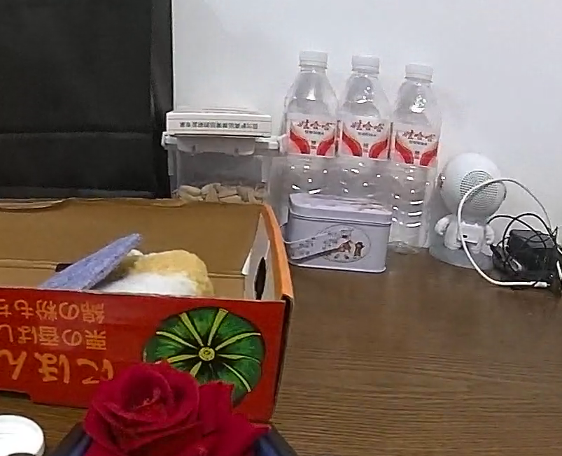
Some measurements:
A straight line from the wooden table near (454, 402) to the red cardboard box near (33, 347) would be 9.8in long.
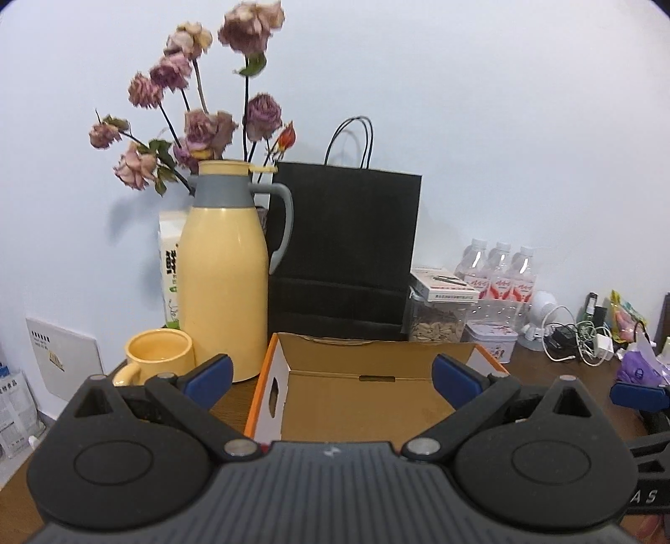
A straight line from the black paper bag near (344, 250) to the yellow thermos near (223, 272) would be 8.6in long.
